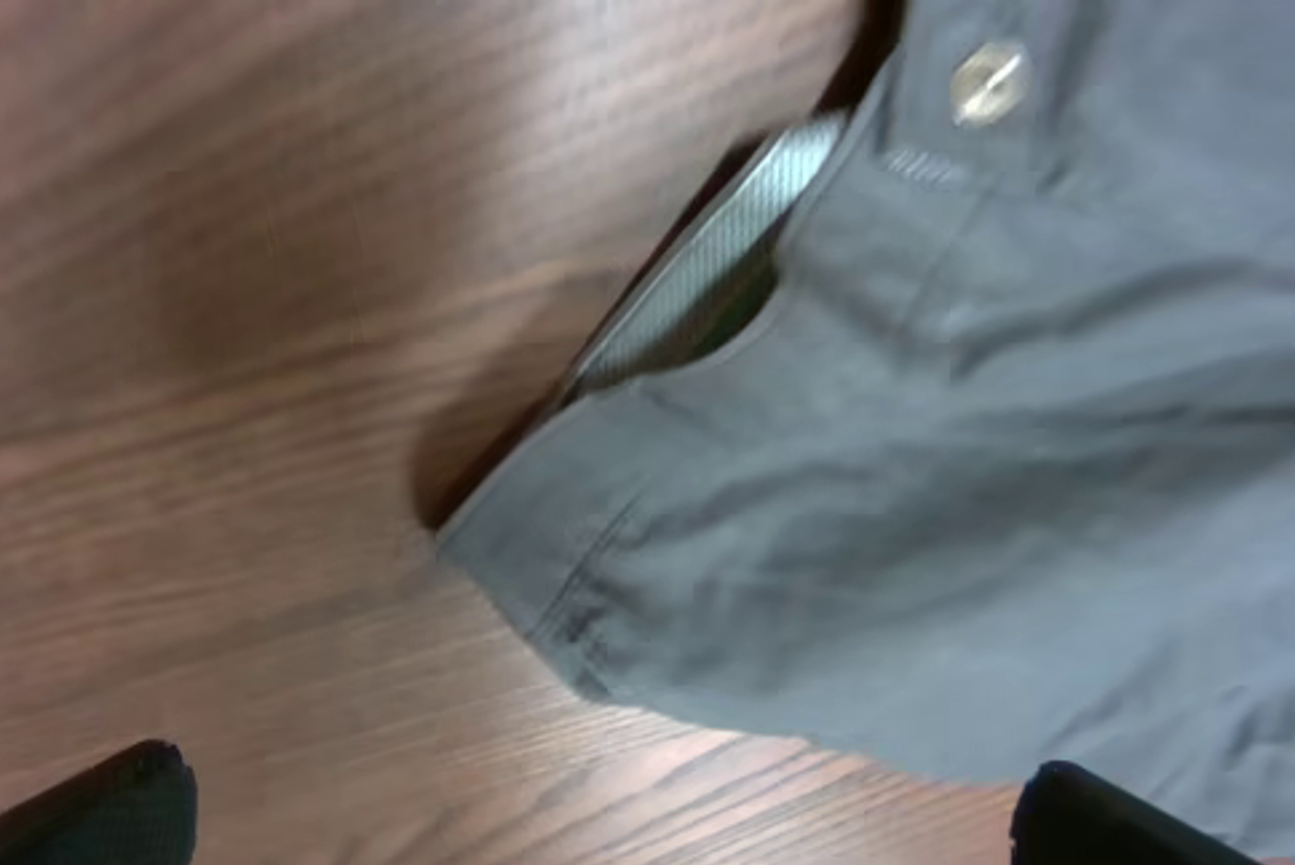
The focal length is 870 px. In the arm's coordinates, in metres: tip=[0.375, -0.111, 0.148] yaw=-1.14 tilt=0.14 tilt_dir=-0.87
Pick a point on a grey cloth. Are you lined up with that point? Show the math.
Grey cloth: at (1026, 520)
Going straight down, the gripper lands at: (531, 382)
Offset right in the image ≈ 0.143 m
Offset up in the image ≈ -0.041 m
Image right, in the arm's axes = (cos(yaw), sin(yaw)) = (cos(-1.14), sin(-1.14)) = (0.418, -0.909)
Image up, in the arm's axes = (-sin(yaw), cos(yaw)) = (0.909, 0.418)
Move = offset right × image right + offset up × image up = 0.143 × (0.418, -0.909) + (-0.041) × (0.909, 0.418) = (0.023, -0.147) m
Goal = tip + move = (0.375, -0.111) + (0.023, -0.147) = (0.398, -0.258) m
Length of the move = √(0.023² + (-0.147)²) = 0.149 m
Lined up (within 0.02 m)? 0.149 ≥ 0.02, so no
